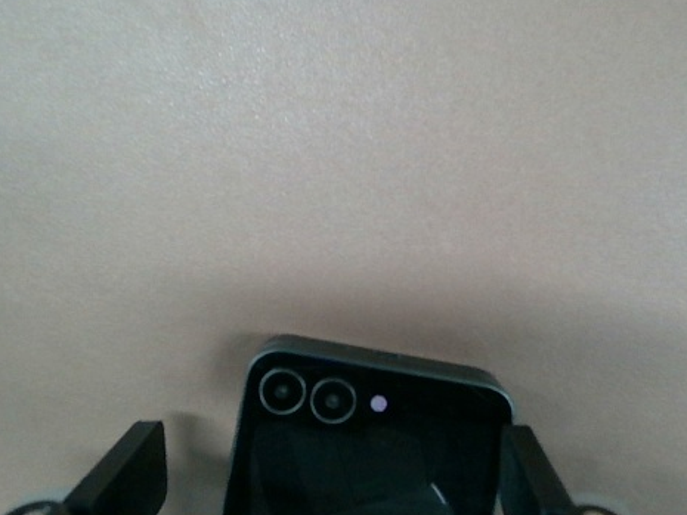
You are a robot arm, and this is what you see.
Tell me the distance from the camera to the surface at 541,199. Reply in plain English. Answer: Somewhere near 15.9 centimeters.
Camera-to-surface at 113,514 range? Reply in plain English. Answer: 12.6 centimeters or so.
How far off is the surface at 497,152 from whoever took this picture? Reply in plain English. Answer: 15.8 centimeters.
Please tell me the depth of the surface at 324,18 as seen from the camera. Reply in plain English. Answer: Close to 15.6 centimeters.
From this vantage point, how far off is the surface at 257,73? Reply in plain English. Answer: About 15.8 centimeters.
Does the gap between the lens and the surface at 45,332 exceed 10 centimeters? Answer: yep
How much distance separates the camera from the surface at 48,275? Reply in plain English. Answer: Around 16.6 centimeters.
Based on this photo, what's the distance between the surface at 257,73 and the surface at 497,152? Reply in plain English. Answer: Straight line: 7.1 centimeters.
